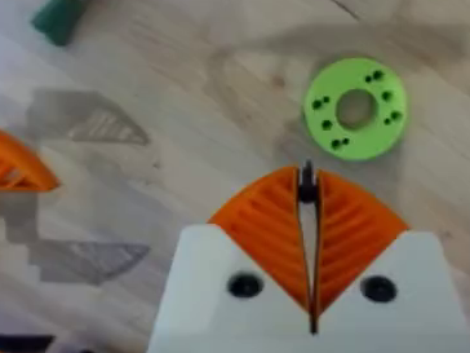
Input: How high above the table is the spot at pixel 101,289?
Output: Roughly 0 mm
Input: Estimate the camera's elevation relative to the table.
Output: Roughly 421 mm
